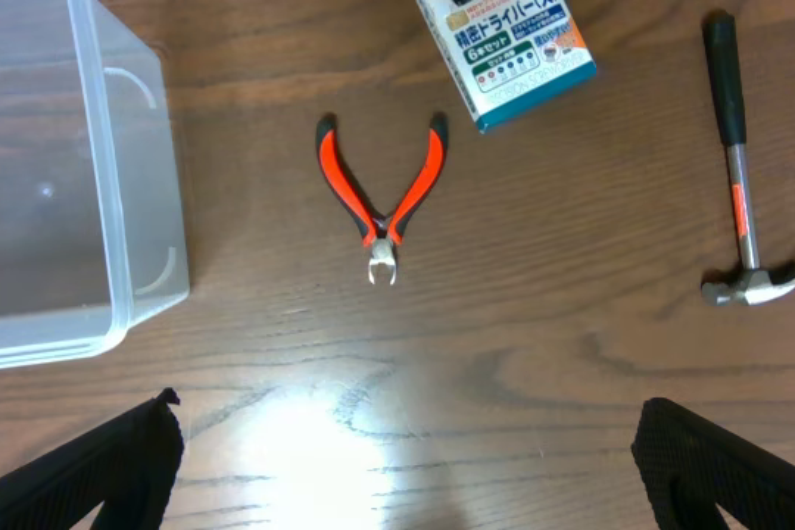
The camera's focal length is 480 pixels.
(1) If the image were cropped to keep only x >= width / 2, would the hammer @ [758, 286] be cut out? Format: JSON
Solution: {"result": "no"}
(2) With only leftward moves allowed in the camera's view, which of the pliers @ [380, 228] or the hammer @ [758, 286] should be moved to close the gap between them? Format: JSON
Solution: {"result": "the hammer"}
